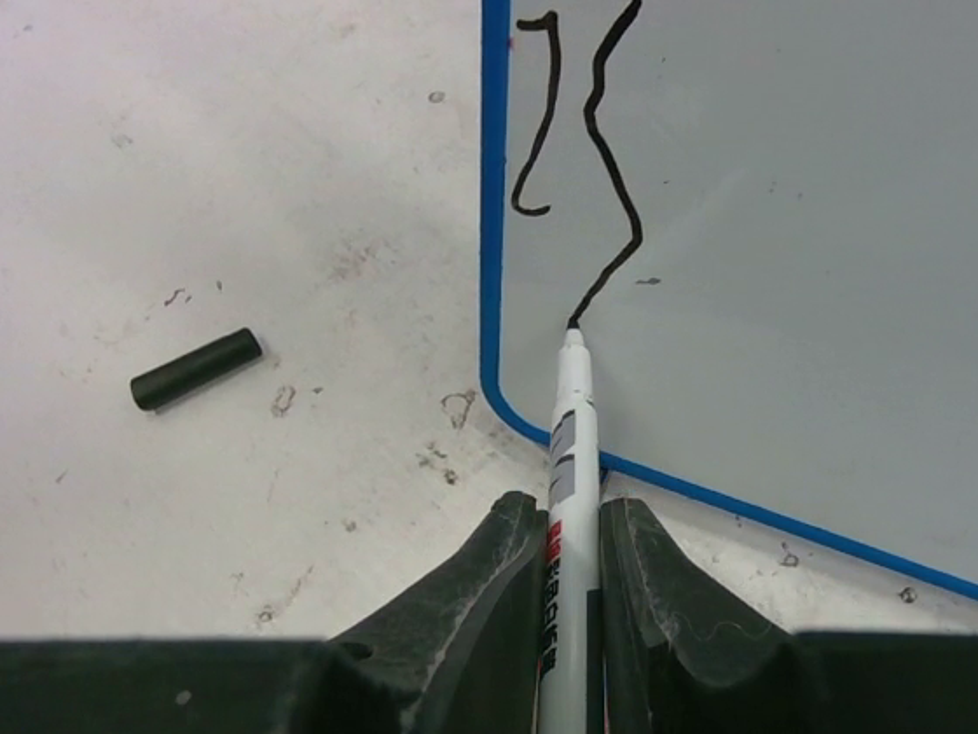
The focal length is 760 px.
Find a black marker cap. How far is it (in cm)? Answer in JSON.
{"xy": [220, 357], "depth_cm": 25.4}
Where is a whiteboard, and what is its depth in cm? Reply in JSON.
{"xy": [961, 315], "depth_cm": 15.6}
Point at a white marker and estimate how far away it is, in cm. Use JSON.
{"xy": [570, 664], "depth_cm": 10.9}
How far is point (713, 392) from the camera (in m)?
0.195
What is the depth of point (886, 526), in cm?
20.8
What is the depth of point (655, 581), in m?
0.094
